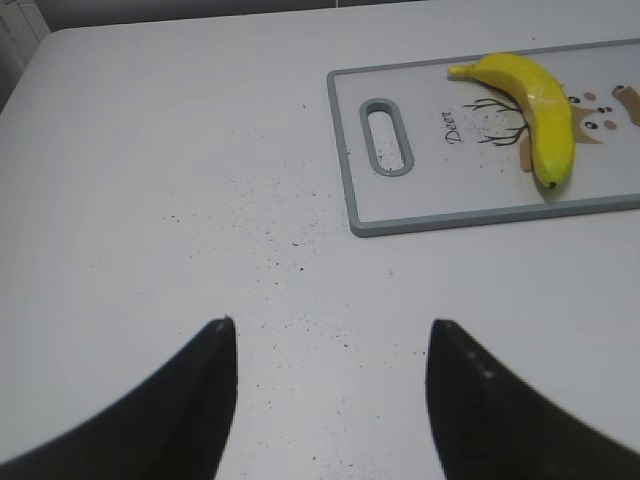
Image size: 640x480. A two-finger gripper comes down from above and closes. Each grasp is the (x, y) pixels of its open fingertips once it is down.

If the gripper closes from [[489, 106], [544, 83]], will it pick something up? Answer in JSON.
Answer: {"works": true}

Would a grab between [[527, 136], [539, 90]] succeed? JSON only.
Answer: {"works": false, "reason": "finger_hits_object"}

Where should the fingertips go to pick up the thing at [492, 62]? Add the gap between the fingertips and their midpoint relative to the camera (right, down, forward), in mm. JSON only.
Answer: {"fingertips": [[506, 147], [577, 125]], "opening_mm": 76, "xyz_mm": [203, -83, 458]}

